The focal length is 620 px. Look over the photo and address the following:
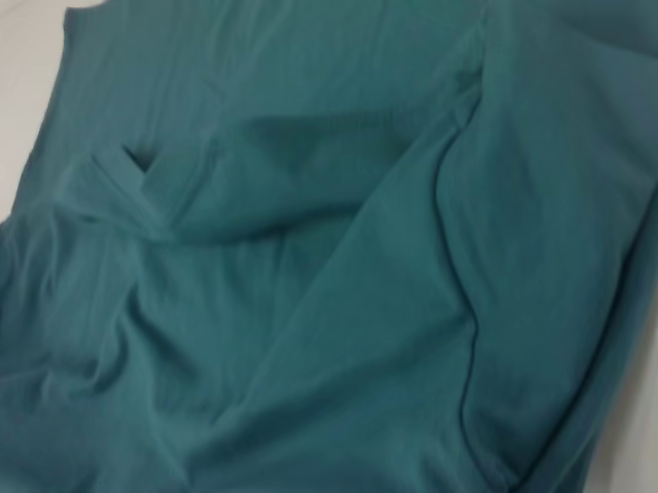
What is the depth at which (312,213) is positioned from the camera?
34.4 centimetres

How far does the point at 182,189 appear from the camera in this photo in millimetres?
404

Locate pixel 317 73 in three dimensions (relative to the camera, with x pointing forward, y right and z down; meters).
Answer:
(0.371, -0.011, -0.104)

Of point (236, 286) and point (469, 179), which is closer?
point (469, 179)

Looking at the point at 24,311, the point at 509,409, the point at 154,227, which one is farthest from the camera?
the point at 24,311

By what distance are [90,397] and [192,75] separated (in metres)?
0.235

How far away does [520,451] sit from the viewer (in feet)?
0.826

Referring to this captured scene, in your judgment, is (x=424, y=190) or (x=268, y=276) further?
(x=268, y=276)

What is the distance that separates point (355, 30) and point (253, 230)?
0.130 m

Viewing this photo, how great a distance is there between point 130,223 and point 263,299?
0.470ft

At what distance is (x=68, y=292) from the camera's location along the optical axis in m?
0.462

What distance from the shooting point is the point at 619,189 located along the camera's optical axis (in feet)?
0.859

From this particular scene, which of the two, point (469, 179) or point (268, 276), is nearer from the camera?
point (469, 179)

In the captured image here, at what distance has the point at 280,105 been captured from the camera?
0.382 m

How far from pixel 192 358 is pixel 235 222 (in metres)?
0.084

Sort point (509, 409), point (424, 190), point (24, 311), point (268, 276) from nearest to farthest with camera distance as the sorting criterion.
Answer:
point (509, 409)
point (424, 190)
point (268, 276)
point (24, 311)

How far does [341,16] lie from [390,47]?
49 millimetres

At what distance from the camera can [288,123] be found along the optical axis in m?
0.365

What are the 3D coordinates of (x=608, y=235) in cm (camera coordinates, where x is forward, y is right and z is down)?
(25.6, 11.1, -0.5)

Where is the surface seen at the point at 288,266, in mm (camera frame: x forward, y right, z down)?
(349, -26, 10)

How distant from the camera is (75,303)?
1.485 feet

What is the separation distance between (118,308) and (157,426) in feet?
0.301

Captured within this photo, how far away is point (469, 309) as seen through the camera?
0.898 feet
